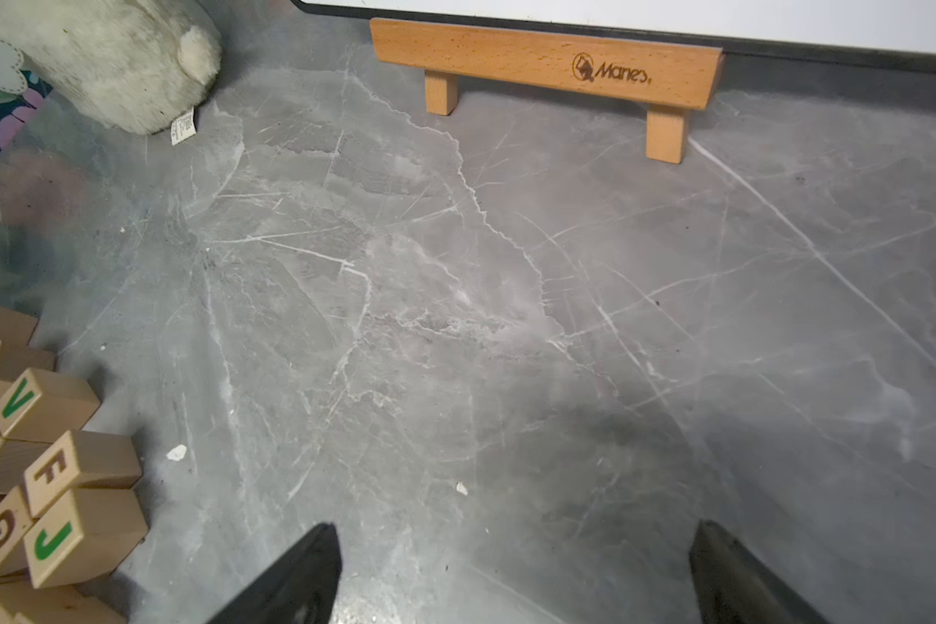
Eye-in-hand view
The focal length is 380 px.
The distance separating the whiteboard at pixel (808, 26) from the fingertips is 8.0 inches.
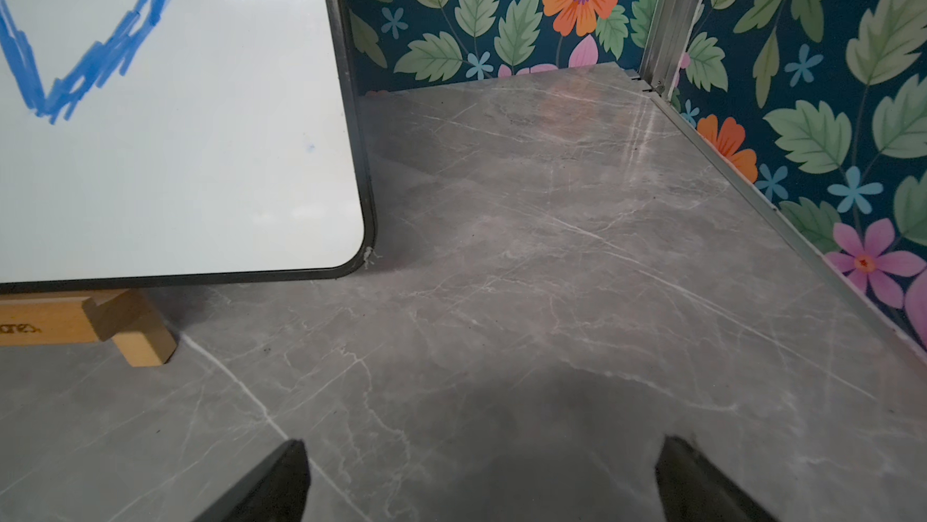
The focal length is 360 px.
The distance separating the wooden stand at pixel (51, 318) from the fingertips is 7.9 inches.
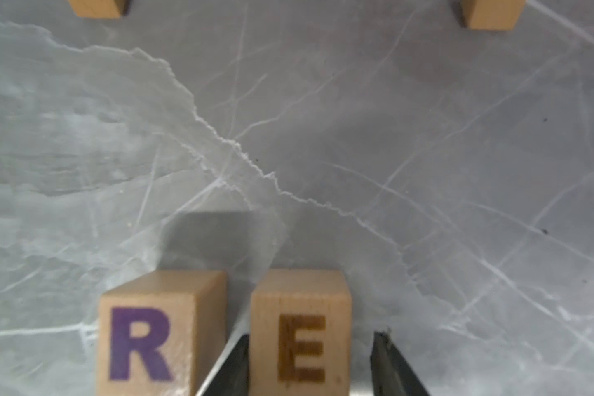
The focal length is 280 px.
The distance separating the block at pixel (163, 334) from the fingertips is 1.8 inches.
